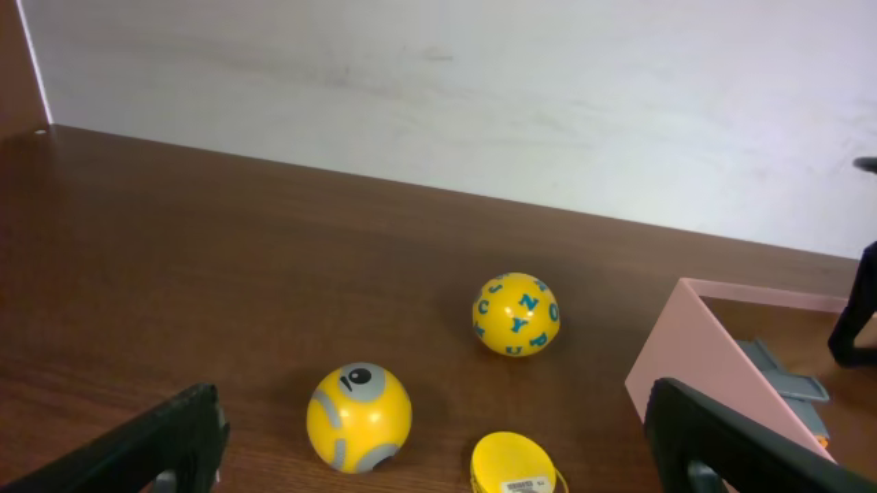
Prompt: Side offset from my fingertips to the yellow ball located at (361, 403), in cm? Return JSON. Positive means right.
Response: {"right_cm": -4.0}

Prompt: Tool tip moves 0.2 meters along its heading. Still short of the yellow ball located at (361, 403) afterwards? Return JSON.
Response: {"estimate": false}

